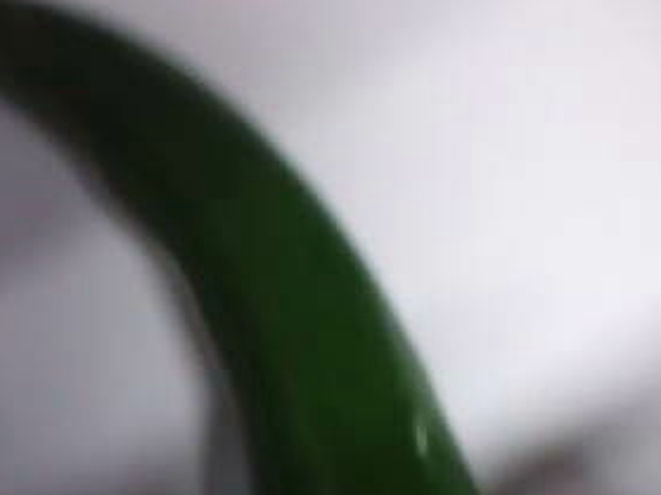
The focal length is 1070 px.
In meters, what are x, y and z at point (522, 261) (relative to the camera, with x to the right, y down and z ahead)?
(0.030, 0.002, 0.167)

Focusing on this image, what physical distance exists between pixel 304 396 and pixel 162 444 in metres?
0.03

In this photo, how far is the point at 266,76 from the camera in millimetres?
171

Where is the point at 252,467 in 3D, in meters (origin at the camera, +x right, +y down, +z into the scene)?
(-0.010, 0.029, 0.139)

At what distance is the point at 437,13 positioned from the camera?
176 millimetres

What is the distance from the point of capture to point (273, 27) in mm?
173

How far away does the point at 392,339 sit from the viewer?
0.14 m

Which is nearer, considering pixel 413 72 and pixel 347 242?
pixel 347 242

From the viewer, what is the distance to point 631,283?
0.17m

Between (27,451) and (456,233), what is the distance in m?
0.07

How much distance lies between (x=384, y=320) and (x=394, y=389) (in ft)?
0.03

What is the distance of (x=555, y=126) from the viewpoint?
0.568ft

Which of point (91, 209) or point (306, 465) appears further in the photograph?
point (91, 209)

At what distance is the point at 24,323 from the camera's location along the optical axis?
0.530 ft

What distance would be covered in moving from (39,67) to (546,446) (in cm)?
9.1

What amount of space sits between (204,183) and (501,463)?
0.06 meters

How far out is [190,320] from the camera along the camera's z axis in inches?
6.42

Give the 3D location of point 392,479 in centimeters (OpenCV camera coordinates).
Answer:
(0.8, 2.9, 13.1)

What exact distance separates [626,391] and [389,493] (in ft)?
0.17

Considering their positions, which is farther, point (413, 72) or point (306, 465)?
point (413, 72)

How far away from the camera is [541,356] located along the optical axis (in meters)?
0.17
